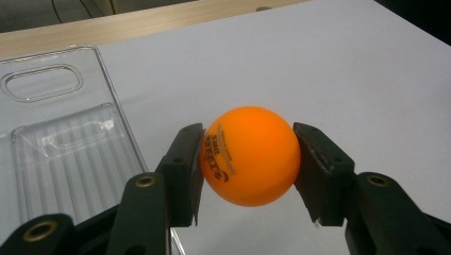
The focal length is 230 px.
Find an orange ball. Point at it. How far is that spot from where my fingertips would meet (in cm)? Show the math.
Where the fingertips would meet: at (245, 142), depth ≈ 11.4 cm
Orange ball: at (249, 150), depth ≈ 6.8 cm
Ahead = object depth - fingertip depth = 6.8 - 11.4 = -4.6 cm
Right of the fingertips ≈ -0.3 cm
Down from the fingertips ≈ -0.1 cm
Total distance = √(ahead² + right² + down²) = √((-4.6)² + (-0.3)² + (-0.1)²) = 4.6 cm
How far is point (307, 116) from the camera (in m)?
0.284
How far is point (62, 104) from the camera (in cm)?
24.3
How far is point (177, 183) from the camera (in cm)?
7.3
